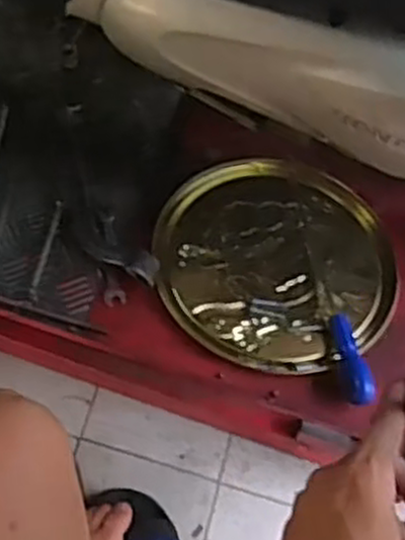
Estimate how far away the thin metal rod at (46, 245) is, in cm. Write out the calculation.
Edges: (60, 200), (31, 302)
Real span ≈ 11.6 cm
Span in pixels = sqrt((60 - 31)^2 + (302 - 200)^2) = 106 px
Focal length ≈ 780 px
Distance = focal length * real span / span in pixels = 780 * 11.6 / 106 = 85.4 cm
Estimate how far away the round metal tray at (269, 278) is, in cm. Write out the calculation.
Edges: (156, 278), (399, 278)
Real span ≈ 26.6 cm
Span in pixels = 399 - 156 = 243 px
Distance = focal length * real span / span in pixels = 780 * 26.6 / 243 = 85.4 cm
